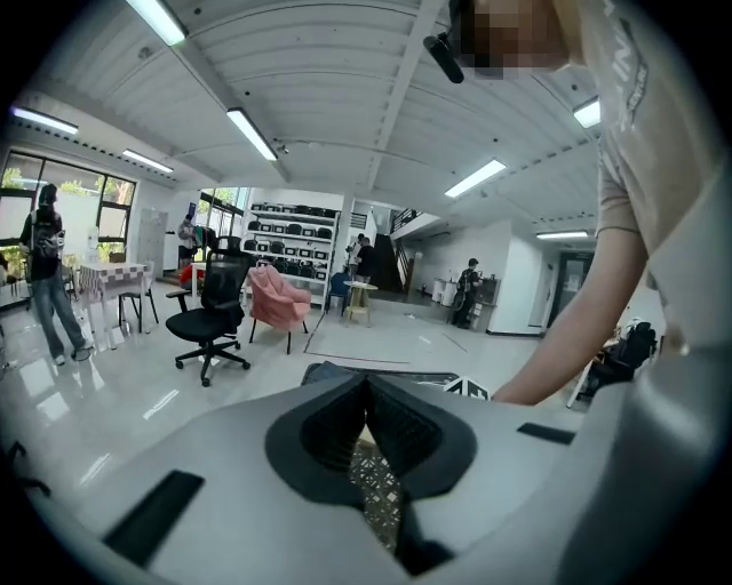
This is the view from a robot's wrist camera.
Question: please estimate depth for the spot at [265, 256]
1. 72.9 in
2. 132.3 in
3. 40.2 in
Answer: 2. 132.3 in

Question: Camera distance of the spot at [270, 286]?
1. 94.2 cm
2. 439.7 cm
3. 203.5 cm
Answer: 3. 203.5 cm

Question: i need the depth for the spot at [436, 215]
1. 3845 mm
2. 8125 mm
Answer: 1. 3845 mm

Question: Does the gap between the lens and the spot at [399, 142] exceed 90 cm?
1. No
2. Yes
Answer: 2. Yes

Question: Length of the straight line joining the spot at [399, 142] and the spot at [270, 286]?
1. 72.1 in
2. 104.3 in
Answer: 2. 104.3 in

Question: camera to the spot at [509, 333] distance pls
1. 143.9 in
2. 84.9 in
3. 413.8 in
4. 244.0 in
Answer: 1. 143.9 in

